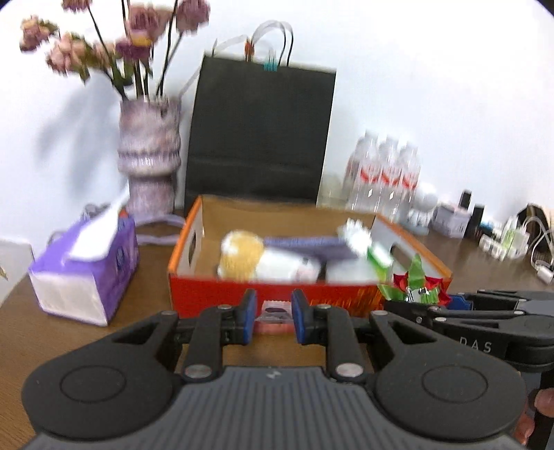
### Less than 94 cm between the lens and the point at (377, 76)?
yes

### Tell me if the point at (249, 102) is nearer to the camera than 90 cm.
yes

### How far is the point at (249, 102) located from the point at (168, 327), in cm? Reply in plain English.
Measured point to point, the point at (249, 102) and the point at (168, 327) are 43.6 cm apart.

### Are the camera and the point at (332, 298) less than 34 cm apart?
yes

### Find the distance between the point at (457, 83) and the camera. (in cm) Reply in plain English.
The point at (457, 83) sits 53.8 cm from the camera.

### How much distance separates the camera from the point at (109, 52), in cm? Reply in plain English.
The point at (109, 52) sits 30.9 cm from the camera.

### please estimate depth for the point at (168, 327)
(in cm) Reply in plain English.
As far as I can tell, the point at (168, 327) is 8.1 cm from the camera.

